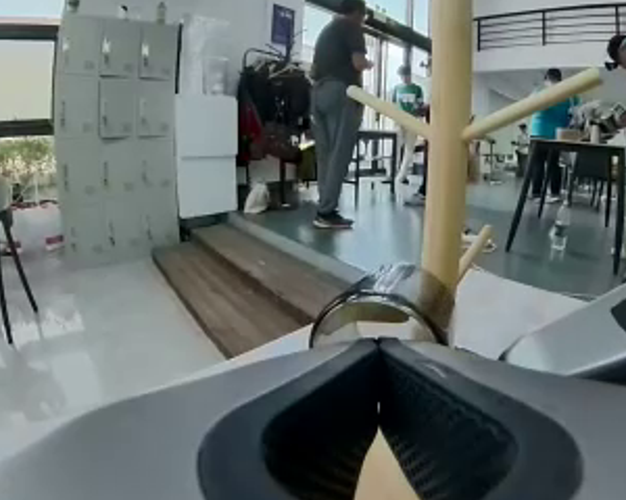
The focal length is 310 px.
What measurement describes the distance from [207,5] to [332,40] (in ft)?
5.33

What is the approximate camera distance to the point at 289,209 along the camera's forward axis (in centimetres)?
291.7

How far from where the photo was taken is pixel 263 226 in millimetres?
2439

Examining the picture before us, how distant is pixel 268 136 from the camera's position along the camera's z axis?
8.886ft

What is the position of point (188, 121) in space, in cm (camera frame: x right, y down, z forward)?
(-102.9, -99.0, 237.5)

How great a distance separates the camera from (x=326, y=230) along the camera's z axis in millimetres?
2319

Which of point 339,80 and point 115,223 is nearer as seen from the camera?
point 339,80

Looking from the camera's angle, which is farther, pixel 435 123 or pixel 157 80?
pixel 157 80

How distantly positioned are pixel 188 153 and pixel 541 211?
3.17 meters

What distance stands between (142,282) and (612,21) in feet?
25.44

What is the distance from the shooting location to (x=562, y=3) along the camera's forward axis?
3.56m

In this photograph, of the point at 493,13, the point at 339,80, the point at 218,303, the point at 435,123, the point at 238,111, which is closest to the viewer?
the point at 435,123

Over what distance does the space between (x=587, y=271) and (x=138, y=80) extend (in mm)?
3324

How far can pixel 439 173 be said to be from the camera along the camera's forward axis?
5.65 inches

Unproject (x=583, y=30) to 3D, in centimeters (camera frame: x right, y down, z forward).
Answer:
(493.1, -393.7, 357.2)

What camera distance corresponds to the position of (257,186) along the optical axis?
2.70 metres

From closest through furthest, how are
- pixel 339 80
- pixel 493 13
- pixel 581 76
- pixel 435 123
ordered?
1. pixel 581 76
2. pixel 435 123
3. pixel 339 80
4. pixel 493 13

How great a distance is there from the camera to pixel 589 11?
10.854 feet

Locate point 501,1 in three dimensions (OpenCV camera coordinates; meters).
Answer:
(3.740, -5.023, 4.400)

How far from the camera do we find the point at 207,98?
7.809 feet

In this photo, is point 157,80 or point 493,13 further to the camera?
point 493,13

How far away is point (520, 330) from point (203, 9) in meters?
3.48

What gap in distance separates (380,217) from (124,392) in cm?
211.9
